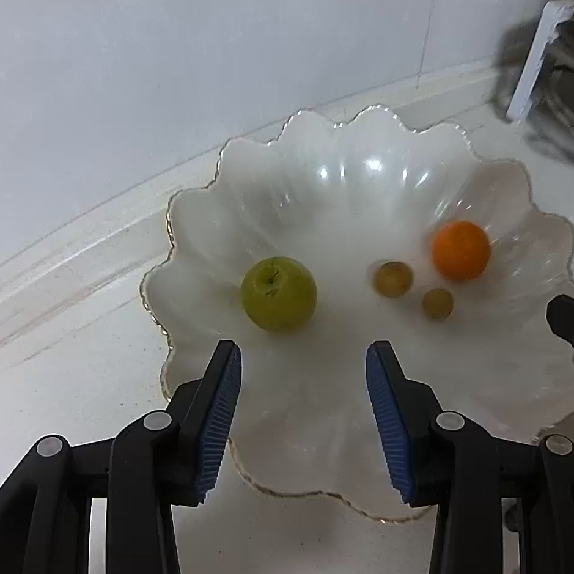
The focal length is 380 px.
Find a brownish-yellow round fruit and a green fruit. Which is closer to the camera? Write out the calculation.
Brownish-yellow round fruit: pixel (393, 277), depth: about 25.6 cm
Green fruit: pixel (278, 285), depth: about 22.2 cm
Comparison: 22.2 < 25.6
Answer: green fruit
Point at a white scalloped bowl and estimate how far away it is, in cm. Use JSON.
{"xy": [343, 200], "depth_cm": 30.3}
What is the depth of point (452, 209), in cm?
28.6
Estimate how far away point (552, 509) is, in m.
0.045
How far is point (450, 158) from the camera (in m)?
0.280
